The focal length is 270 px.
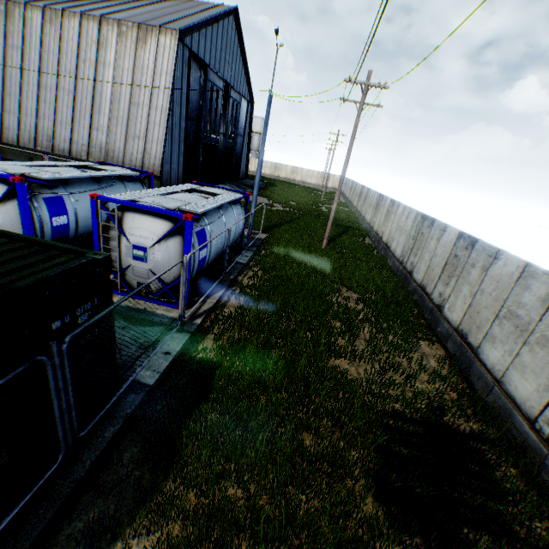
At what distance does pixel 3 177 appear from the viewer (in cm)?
788

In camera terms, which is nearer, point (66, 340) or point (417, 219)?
point (66, 340)

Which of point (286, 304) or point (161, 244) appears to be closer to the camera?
point (161, 244)

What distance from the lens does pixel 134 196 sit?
8625 millimetres

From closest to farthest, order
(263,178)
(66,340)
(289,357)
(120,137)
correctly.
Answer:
(66,340) < (289,357) < (120,137) < (263,178)

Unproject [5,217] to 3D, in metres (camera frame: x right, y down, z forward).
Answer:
(-8.24, -1.75, 8.41)

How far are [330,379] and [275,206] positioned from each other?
25.4 meters

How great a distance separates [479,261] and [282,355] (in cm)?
705

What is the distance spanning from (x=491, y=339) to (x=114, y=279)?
11156 mm

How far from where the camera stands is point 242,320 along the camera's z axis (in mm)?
8641

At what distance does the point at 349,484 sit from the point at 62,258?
6.17m

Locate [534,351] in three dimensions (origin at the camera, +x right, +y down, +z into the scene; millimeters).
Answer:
(5920, 1746, 6242)

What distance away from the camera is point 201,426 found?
5.10m

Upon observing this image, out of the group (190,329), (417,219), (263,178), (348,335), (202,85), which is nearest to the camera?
(190,329)

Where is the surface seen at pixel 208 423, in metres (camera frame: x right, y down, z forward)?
(-1.24, 2.80, 5.17)

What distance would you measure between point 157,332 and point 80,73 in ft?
75.8

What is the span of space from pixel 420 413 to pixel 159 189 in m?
10.9

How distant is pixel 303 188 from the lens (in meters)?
54.0

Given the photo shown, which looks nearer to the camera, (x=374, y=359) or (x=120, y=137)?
(x=374, y=359)

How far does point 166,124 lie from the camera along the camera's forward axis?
1978 cm

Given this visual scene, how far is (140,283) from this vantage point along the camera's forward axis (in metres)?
8.84

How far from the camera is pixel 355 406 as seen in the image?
19.6 ft

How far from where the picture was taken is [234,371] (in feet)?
21.2
